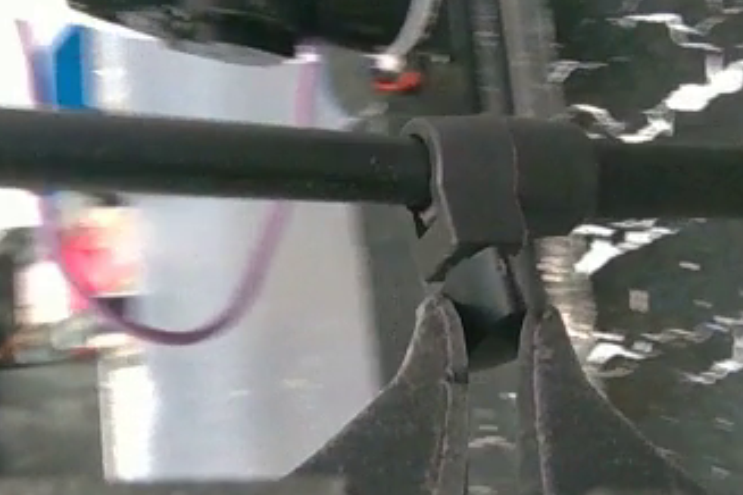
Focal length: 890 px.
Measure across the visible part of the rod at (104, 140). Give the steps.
Actual size ≈ 1.1 cm
Edge pixels: (100, 190), (107, 113)
Size in the image = √((107 − 100)² + (190 − 113)²) = 77 px
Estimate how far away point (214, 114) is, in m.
0.62
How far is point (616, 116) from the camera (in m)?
0.33
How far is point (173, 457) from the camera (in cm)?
68.3
